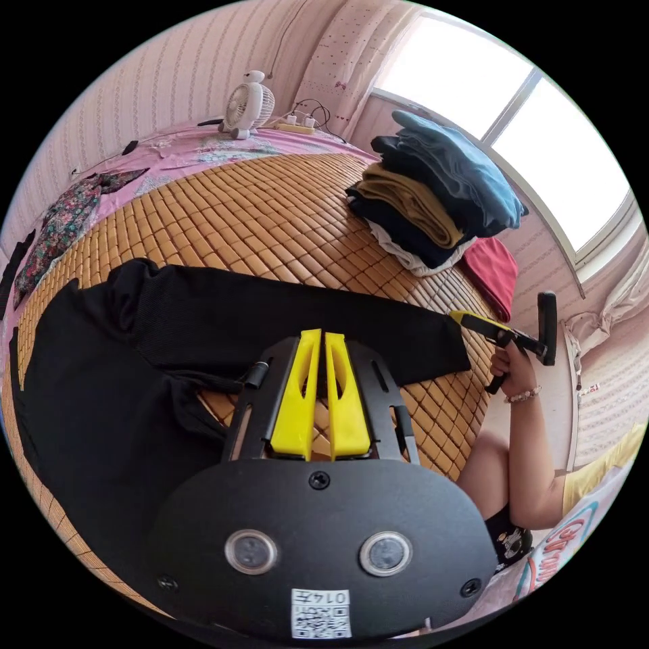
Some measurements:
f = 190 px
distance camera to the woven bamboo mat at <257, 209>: 31.6 centimeters.
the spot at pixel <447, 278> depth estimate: 40.5 centimeters.
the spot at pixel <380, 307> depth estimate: 28.6 centimeters.
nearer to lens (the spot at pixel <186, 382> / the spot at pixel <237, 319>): The spot at pixel <186, 382>.
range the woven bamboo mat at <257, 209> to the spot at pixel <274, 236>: 8.9 centimeters.
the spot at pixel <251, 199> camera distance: 32.4 centimeters.
